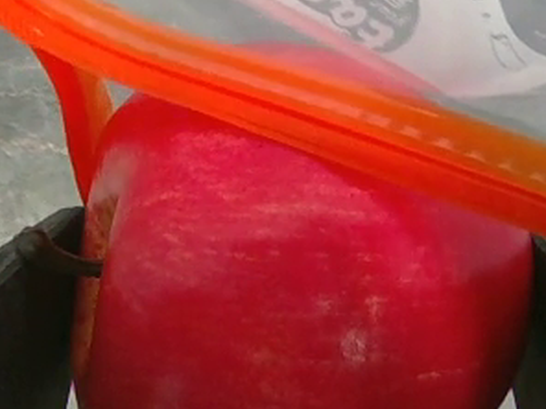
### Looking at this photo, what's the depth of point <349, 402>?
0.098m

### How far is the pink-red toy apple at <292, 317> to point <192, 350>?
0.014m

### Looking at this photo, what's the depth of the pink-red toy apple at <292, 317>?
0.099m

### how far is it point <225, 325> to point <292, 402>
0.013m

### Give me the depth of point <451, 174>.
0.103m

